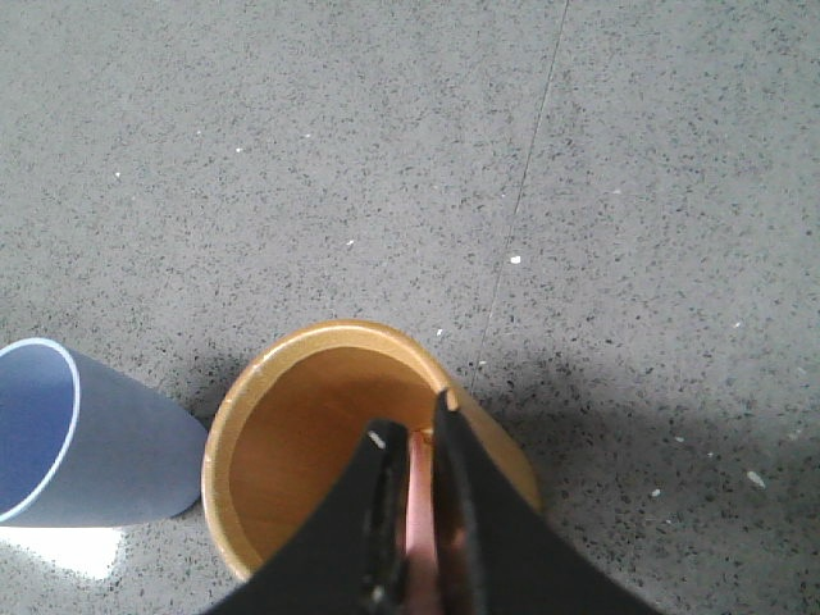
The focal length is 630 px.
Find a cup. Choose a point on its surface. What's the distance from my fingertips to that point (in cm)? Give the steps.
Where the fingertips would meet: at (422, 465), depth ≈ 11.7 cm
Cup: at (100, 451), depth ≈ 25.9 cm
Forward = object depth - fingertip depth = 25.9 - 11.7 = 14.2 cm
Right of the fingertips ≈ -12.7 cm
Down from the fingertips ≈ 3.3 cm
Total distance = √(forward² + right² + down²) = √(14.2² + (-12.7)² + 3.3²) = 19.3 cm
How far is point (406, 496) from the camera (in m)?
0.085
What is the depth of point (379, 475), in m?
0.090
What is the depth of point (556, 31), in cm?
38.6
